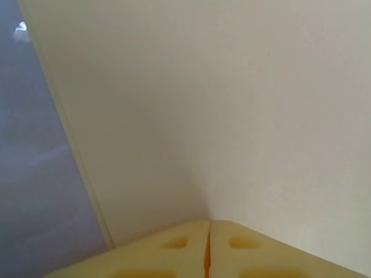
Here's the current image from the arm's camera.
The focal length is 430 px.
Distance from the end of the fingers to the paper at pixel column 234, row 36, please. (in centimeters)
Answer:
About 4.4 centimeters
